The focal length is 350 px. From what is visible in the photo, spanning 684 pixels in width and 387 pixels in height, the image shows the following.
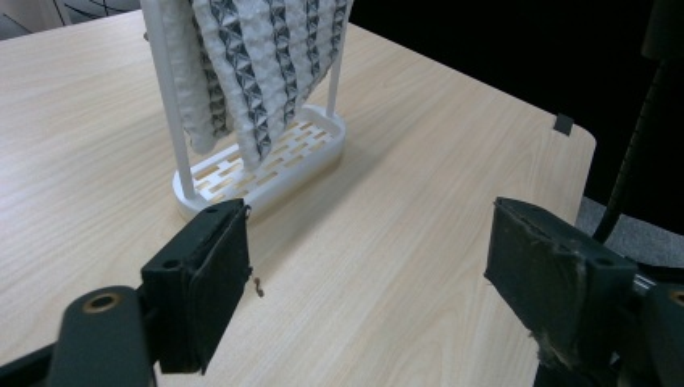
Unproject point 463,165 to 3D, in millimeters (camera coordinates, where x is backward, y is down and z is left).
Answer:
(-360, -29, -125)

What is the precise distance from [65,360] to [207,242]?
0.102 ft

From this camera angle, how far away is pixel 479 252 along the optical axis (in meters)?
0.286

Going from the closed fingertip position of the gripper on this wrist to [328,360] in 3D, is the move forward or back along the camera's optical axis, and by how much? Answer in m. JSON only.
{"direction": "forward", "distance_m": 0.096}

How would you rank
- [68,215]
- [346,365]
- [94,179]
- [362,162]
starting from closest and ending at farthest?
[346,365], [68,215], [94,179], [362,162]

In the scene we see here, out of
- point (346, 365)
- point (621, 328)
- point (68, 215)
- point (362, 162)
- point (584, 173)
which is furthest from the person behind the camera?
point (584, 173)

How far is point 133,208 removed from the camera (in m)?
0.260

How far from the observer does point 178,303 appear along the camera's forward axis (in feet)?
0.213

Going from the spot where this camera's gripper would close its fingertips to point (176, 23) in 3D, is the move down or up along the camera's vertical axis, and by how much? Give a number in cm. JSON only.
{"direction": "up", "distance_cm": 8.7}

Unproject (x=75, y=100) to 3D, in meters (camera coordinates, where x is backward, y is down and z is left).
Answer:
(-0.332, -0.089, 0.255)

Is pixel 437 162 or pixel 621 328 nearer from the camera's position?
pixel 621 328

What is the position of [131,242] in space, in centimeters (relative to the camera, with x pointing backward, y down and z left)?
(-24.1, 3.4, 14.6)

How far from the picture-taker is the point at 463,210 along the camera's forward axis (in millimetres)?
315

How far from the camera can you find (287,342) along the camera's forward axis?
21.3cm

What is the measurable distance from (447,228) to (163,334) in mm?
262

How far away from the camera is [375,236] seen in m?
0.279

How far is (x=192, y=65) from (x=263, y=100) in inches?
1.65

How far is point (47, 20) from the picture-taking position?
1339 millimetres

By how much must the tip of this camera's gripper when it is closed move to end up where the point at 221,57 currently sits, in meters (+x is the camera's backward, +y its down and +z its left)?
(-0.044, -0.069, 0.064)

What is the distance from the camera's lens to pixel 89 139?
11.83 inches

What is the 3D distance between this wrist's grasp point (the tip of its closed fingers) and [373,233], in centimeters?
17.0

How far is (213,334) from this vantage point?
75mm

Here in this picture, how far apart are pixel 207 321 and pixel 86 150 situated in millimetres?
295

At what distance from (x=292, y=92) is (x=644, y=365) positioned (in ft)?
0.646

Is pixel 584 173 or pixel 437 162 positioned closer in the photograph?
pixel 437 162

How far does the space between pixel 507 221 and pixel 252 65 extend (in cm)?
14.4

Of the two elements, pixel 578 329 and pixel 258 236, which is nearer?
pixel 578 329
